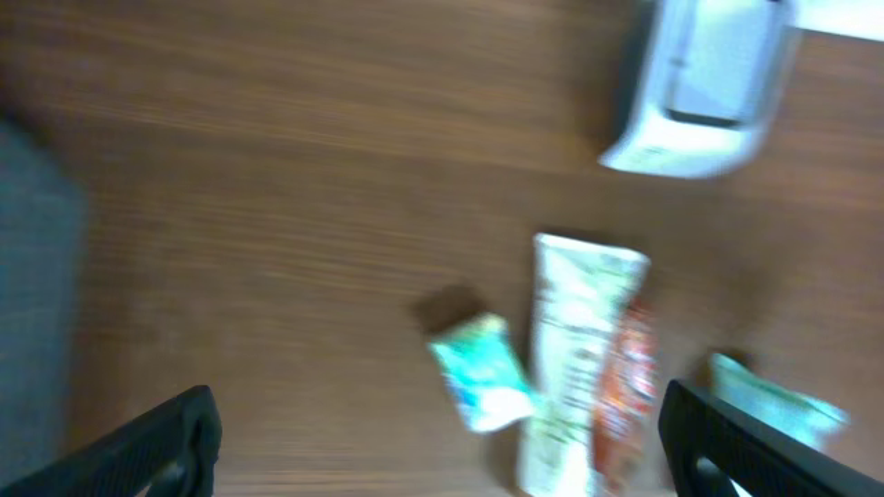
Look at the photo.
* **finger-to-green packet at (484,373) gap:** 22.5 cm
